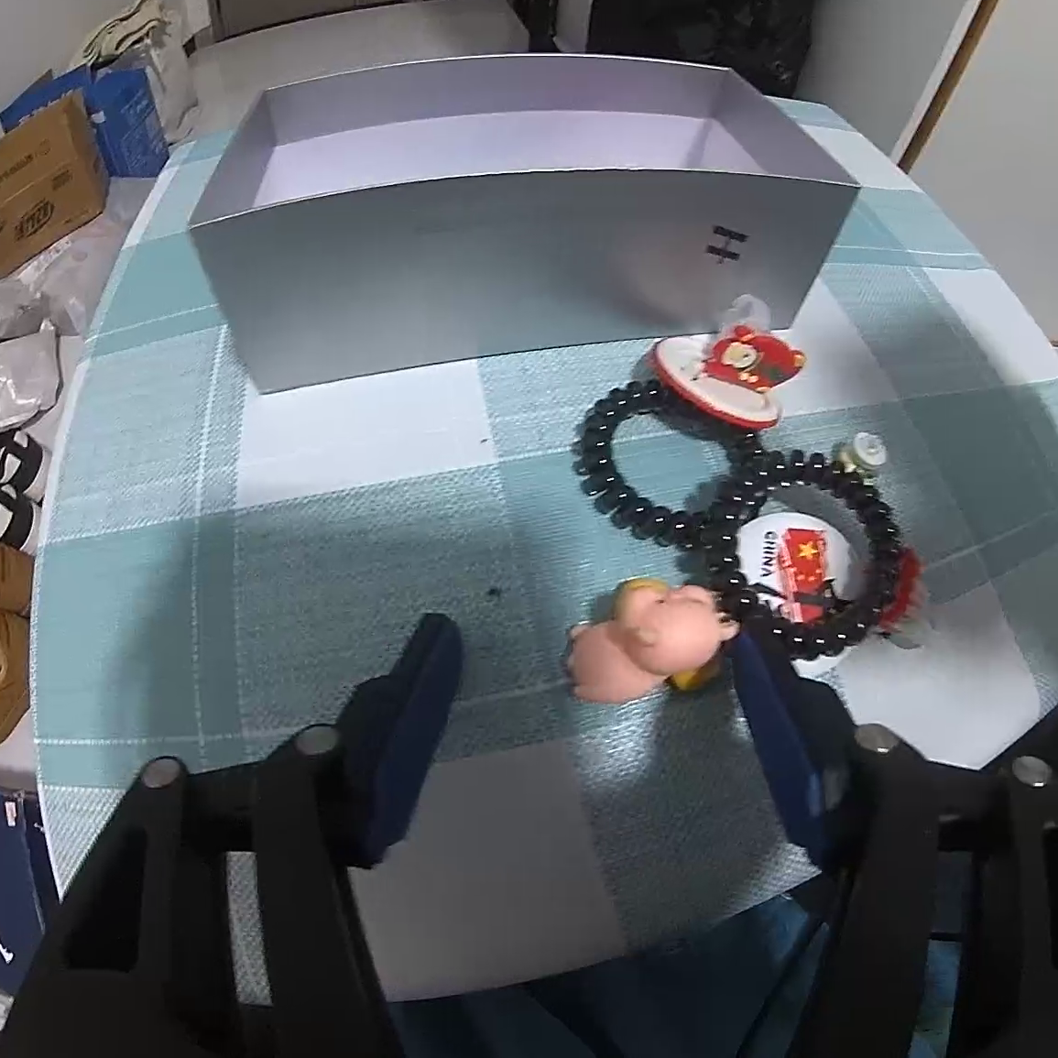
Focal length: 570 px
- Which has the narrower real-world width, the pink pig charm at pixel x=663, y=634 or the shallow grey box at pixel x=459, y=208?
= pink pig charm
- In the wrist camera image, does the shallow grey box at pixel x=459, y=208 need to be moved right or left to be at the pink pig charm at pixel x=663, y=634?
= right
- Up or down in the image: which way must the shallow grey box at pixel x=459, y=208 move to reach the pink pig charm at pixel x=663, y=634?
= down
